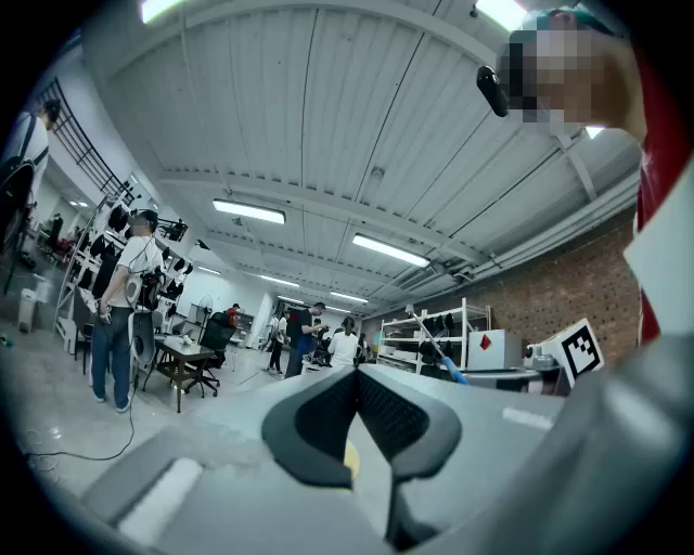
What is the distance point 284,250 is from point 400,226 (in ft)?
8.559

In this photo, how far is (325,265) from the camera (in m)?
3.620

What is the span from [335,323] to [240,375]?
2.853 meters

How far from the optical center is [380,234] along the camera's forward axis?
250.9 cm

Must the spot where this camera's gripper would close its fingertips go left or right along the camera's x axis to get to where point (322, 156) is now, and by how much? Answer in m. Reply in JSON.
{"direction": "left", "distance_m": 0.286}

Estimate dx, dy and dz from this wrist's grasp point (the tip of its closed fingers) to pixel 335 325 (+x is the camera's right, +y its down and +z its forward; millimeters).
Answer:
(-409, 1339, 4631)

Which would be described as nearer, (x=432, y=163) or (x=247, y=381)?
(x=432, y=163)

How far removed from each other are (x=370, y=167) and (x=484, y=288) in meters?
2.564

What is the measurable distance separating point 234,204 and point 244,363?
3551 mm

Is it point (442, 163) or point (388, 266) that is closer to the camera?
point (442, 163)

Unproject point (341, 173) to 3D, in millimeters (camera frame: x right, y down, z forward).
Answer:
(-90, -1178, 1636)

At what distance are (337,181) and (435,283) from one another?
9.033ft

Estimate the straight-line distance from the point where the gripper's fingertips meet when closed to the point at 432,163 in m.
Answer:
1.862

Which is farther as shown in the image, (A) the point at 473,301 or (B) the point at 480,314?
(A) the point at 473,301

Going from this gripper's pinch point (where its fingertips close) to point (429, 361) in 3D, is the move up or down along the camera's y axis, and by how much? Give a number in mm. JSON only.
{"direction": "down", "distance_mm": 1221}

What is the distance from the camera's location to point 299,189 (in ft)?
6.111

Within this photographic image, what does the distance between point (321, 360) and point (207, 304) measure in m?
3.591

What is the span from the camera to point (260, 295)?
4.580 meters

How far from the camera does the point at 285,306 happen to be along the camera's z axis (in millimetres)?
4927

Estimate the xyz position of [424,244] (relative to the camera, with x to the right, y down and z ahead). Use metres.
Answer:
(1.232, -0.569, 2.496)

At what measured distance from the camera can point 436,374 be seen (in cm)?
197.7

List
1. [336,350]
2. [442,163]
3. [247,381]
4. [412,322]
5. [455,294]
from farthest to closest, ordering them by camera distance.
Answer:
[412,322] > [455,294] > [247,381] > [336,350] > [442,163]

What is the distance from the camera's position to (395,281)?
383.0cm

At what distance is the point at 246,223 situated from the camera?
8.222 feet

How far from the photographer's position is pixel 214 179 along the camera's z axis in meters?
1.666

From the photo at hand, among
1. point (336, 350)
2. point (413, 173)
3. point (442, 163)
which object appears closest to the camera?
point (442, 163)

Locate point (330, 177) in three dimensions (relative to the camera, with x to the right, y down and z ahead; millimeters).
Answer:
(-218, -1181, 1699)
